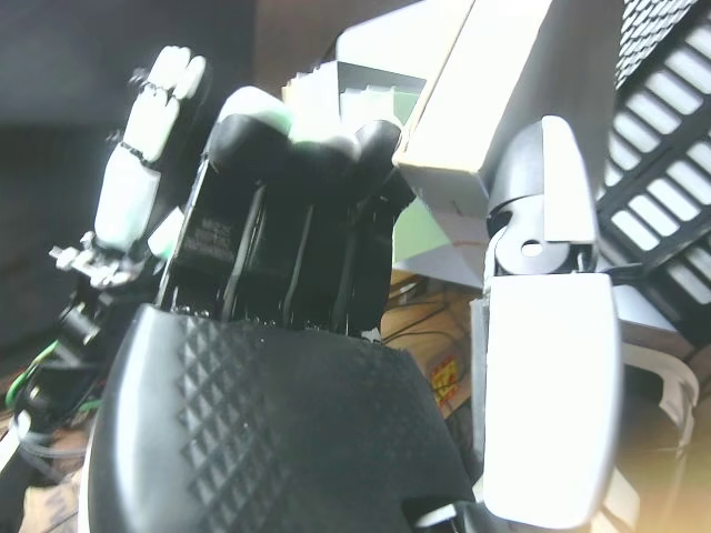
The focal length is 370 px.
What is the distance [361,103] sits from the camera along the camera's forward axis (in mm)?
358

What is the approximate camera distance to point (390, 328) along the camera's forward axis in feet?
2.829

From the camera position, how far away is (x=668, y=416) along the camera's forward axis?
74.4cm

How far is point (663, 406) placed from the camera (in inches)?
29.56

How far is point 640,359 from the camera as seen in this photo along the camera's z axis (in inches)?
33.02

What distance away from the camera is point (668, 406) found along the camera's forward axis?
2.467 feet
